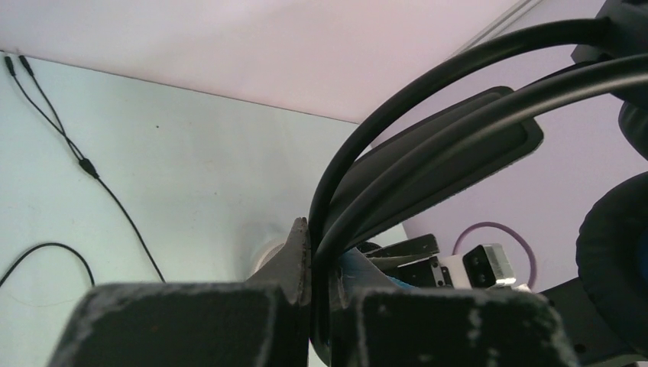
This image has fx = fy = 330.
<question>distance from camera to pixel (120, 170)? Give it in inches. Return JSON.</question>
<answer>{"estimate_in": 21.4}</answer>
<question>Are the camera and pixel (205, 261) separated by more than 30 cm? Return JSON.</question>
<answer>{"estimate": true}</answer>
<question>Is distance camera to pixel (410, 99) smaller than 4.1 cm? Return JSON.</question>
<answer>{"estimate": false}</answer>
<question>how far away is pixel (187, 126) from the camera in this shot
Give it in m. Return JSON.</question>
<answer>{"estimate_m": 0.667}</answer>
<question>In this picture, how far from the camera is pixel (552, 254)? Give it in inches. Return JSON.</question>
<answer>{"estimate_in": 30.3}</answer>
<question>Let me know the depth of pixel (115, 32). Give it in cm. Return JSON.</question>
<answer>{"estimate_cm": 54.3}</answer>
